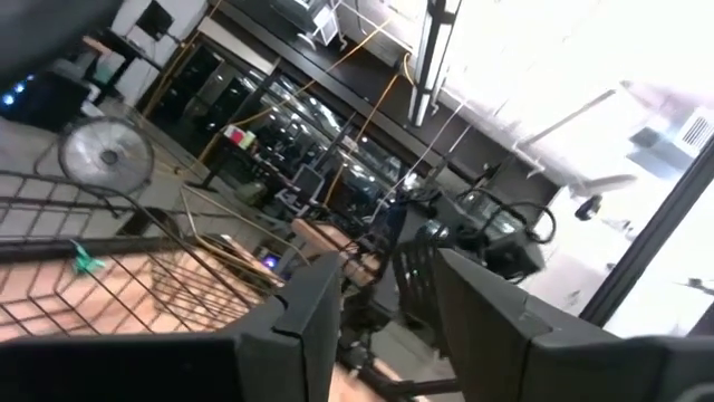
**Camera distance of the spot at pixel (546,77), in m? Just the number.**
3.566

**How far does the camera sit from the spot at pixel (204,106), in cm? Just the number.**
495.2

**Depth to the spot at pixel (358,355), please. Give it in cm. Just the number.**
74.9

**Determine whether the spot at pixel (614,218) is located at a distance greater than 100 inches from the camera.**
yes

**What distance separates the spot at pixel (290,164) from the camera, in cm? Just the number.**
488.0

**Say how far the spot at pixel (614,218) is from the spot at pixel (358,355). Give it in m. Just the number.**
5.051

